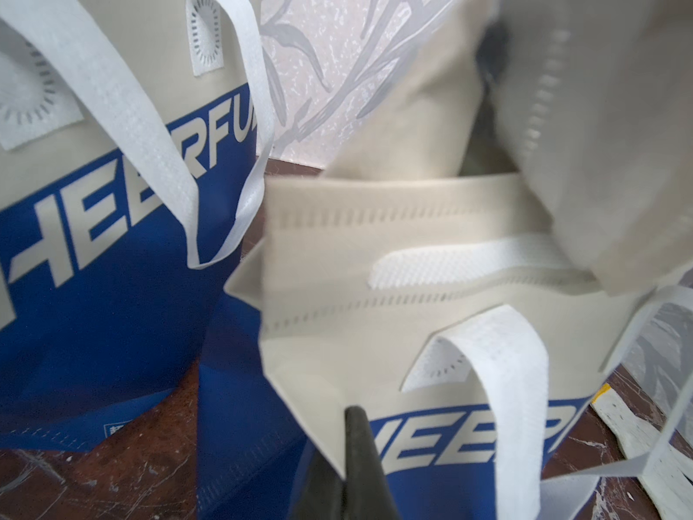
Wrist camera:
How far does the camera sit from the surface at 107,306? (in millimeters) Its depth is about 129 millimeters.
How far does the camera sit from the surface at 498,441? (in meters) Roughly 0.078 meters from the viewpoint.
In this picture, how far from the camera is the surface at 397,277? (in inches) Somewhere near 2.5 inches.
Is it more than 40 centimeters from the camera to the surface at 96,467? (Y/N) N.
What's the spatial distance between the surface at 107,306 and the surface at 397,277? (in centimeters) Best guess: 13.5 centimeters.
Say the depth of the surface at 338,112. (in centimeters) Close to 52.8 centimeters.
